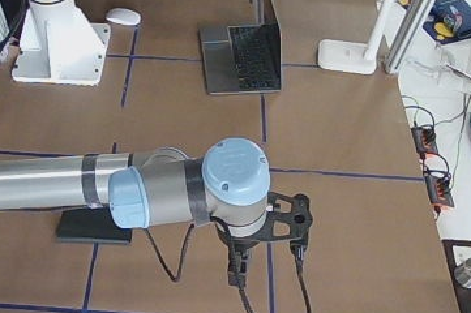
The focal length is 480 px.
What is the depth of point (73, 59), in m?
1.435
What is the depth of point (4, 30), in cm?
141.7
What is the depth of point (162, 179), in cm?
56.8
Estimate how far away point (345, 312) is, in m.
1.026
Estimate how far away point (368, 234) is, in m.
1.130
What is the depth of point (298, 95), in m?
1.394
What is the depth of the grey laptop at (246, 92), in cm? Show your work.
Opposite edges: (210, 94), (281, 90)
Actual size ≈ 20.4 cm
Size in pixels = √((281 - 210)² + (94 - 90)²) = 71 px
Distance = focal length · actual size / size in pixels = 480 · 20.4 / 71 = 137.9 cm
